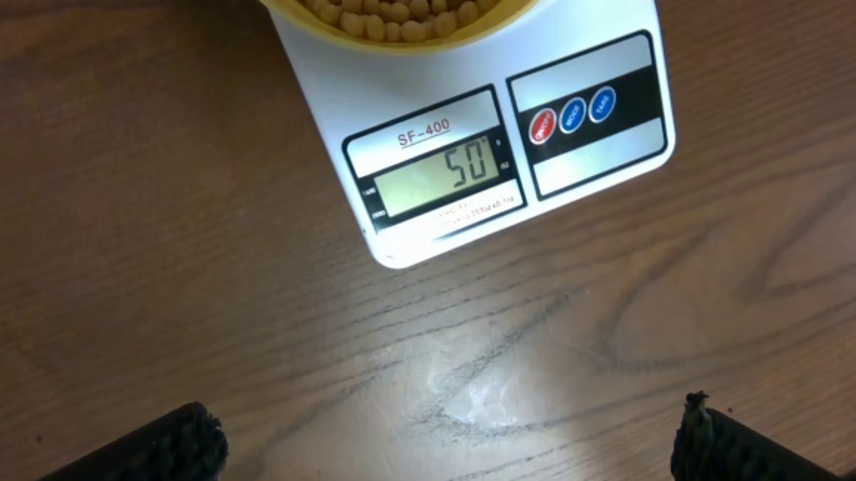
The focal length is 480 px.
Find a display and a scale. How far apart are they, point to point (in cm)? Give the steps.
Display: pixel (459, 167), depth ≈ 20.7 cm
Scale: pixel (483, 132), depth ≈ 20.5 cm
Difference in the image plane ≈ 1.8 cm
Depth difference = 20.7 − 20.5 = 0.2 cm
Straight-line distance = √(difference in the image plane² + depth difference²) = √(1.8² + 0.2²) = 1.8 cm
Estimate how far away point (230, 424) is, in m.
0.234
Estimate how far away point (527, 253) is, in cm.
24.1
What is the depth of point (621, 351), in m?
0.262
